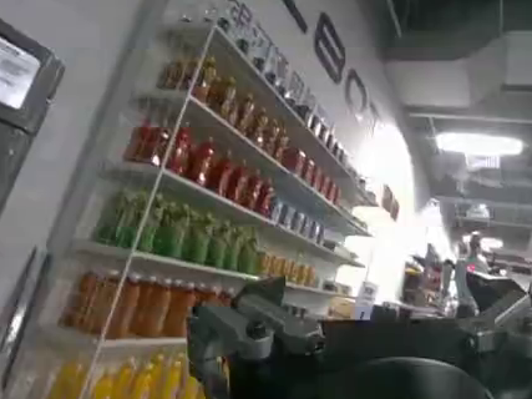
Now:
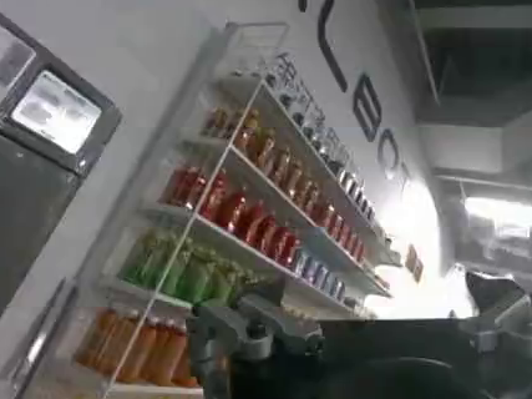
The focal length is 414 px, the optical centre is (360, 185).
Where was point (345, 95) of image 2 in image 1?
[306, 36]
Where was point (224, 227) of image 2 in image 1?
[195, 180]
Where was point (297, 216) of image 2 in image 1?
[268, 164]
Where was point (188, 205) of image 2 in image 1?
[154, 161]
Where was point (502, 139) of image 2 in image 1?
[469, 71]
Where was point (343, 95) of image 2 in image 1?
[303, 36]
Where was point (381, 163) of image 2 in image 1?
[350, 105]
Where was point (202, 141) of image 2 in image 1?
[159, 94]
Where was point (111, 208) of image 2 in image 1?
[73, 172]
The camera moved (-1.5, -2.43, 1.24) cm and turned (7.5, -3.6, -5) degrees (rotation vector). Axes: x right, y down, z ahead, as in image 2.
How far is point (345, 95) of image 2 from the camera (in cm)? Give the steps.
Match in image 1: (306, 36)
Lens distortion: small
Corrected for the turn = (306, 36) rotated by (-7.5, 3.6, 5) degrees = (344, 93)
Parallax in y = 93 - 95 = -2 px, too small to triangulate
Depth ≈ 321.2 cm
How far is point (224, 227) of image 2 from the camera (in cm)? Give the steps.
Match in image 1: (195, 180)
Lens distortion: small
Corrected for the turn = (195, 180) rotated by (-7.5, 3.6, 5) degrees = (222, 221)
Parallax in y = 221 - 227 = -6 px, too small to triangulate
Depth ≈ 182.9 cm
